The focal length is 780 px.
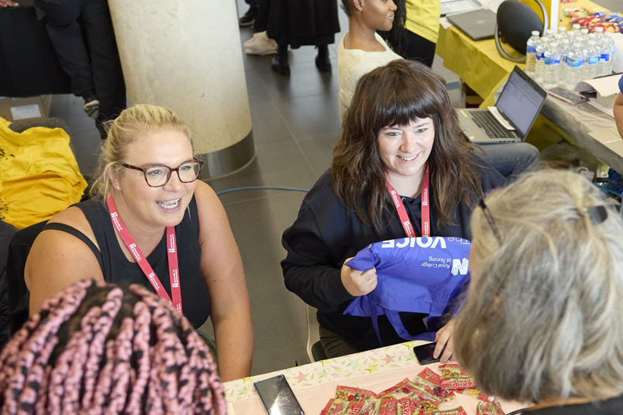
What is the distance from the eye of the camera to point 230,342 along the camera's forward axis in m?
2.36

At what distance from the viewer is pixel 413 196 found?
7.40 ft

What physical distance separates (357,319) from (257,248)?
1806 mm

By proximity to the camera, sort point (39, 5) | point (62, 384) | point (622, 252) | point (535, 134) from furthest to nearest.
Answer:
1. point (39, 5)
2. point (535, 134)
3. point (622, 252)
4. point (62, 384)

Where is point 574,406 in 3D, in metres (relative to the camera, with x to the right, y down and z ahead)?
(0.32, 0.24, 0.91)

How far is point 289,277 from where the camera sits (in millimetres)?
2282

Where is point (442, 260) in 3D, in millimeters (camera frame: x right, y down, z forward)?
(350, 141, 2060)

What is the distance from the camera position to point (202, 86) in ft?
14.7

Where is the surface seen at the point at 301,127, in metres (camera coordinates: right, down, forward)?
(-0.06, -0.53, 5.29)

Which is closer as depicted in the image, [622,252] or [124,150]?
[622,252]

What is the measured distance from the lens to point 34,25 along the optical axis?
5.21 m

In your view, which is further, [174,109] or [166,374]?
[174,109]

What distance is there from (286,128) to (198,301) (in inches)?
121

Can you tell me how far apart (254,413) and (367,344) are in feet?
1.79

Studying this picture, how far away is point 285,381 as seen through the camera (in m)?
1.96

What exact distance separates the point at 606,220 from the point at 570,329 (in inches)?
6.6

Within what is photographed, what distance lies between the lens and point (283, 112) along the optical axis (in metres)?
5.52

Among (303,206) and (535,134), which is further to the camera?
(535,134)

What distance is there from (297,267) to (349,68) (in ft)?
3.93

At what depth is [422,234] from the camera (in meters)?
2.23

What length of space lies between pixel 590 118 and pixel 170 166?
76.8 inches

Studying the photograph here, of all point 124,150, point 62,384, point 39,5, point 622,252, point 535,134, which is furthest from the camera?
point 39,5

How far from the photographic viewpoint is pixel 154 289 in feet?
7.23
